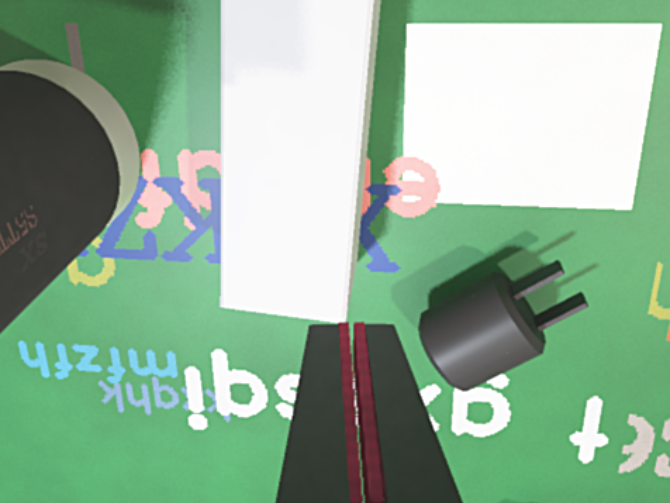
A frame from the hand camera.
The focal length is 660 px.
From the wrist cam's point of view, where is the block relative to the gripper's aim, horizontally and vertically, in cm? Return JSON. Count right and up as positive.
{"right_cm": -0.9, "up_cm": 0.0}

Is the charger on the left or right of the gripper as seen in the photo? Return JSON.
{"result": "right"}

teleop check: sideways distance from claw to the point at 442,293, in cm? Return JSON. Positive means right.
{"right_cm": 3.6}

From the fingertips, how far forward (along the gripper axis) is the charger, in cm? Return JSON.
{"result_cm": 7.0}

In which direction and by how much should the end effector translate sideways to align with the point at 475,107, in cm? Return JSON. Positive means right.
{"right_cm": 4.1}

